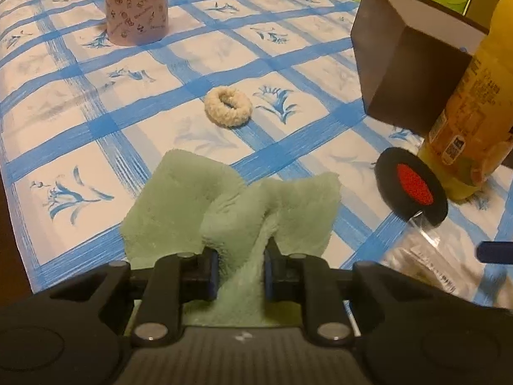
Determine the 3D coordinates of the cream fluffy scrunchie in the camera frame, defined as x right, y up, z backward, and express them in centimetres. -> (-1.4, 5.8, -30.5)
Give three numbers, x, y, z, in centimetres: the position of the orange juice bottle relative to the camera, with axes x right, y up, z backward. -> (22.0, 7.4, -18.6)
